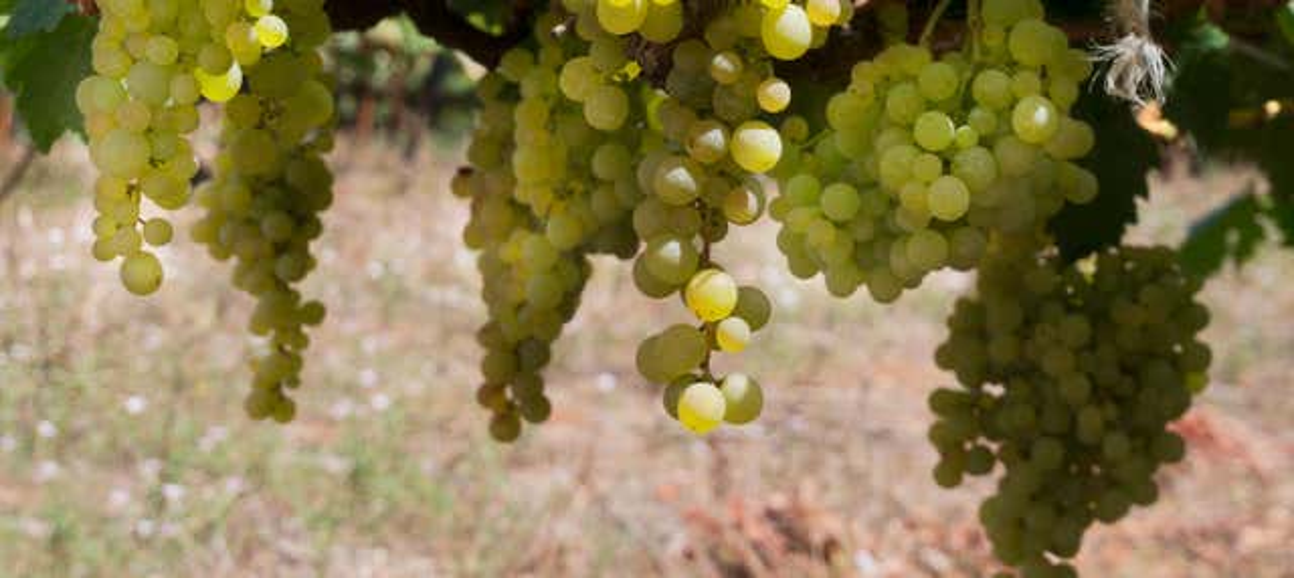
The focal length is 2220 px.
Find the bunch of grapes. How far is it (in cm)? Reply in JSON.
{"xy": [546, 203], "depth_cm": 83.4}
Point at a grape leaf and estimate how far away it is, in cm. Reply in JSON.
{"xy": [1113, 176], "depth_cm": 98.0}
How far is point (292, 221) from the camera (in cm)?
92.0
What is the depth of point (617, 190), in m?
0.803
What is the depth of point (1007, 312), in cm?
97.8
